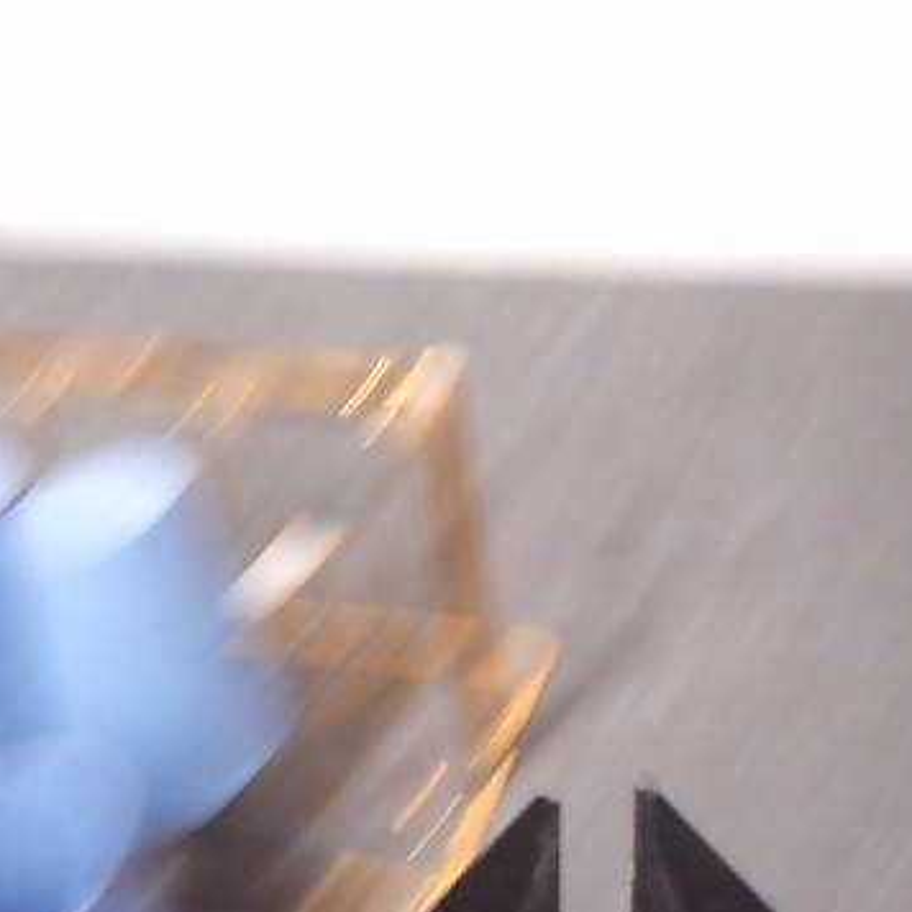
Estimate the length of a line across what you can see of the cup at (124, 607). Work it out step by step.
Physical size ≈ 13.5 cm
Opposite edges: (69, 461), (205, 818)
Size in pixels = √((205 - 69)² + (818 - 461)²) = 382 px
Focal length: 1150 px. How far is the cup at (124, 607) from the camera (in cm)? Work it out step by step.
Depth = focal length × physical size / size in pixels = 1150 × 13.5 / 382 = 40.6 cm
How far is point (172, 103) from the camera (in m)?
0.830
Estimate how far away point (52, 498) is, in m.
0.394
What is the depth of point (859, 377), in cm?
66.5
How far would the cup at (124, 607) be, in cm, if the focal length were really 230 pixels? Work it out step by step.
Depth = focal length × physical size / size in pixels = 230 × 13.5 / 382 = 8.1 cm
